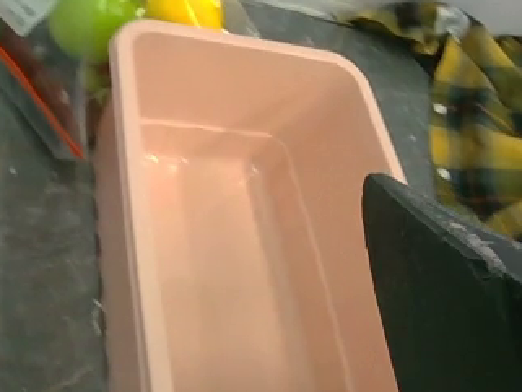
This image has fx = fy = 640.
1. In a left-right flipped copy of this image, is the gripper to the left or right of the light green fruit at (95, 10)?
left
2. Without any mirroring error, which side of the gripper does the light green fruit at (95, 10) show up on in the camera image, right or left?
left
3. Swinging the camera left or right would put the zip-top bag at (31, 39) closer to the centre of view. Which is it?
left
